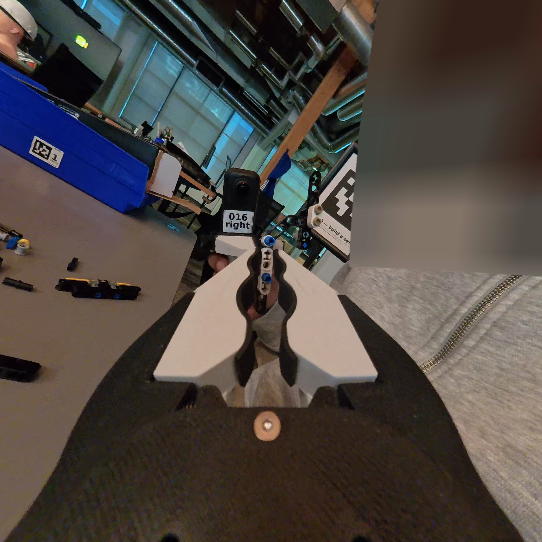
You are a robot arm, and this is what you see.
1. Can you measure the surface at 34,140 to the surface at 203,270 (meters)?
0.358 meters
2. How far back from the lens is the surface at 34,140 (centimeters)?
36.2 centimeters
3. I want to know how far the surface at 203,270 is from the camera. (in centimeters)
30.6 centimeters
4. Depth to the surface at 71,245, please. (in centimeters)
25.5 centimeters
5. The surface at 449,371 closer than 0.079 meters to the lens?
No
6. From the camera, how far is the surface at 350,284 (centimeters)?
27.3 centimeters
